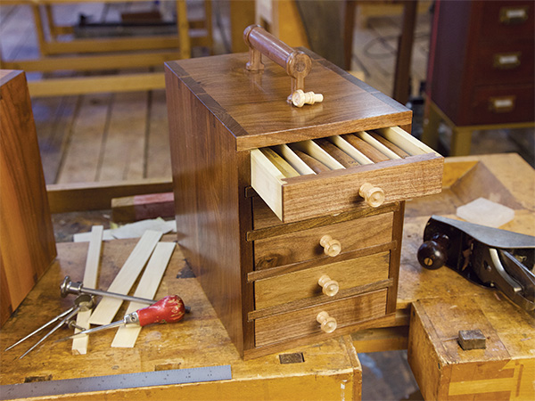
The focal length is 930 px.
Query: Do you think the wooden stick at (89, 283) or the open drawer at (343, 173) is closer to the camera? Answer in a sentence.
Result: That would be the open drawer.
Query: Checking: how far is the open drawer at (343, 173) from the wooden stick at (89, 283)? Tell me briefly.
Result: Straight line: 0.455 metres.
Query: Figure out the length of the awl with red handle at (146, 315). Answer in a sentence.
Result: It's 0.165 metres long.
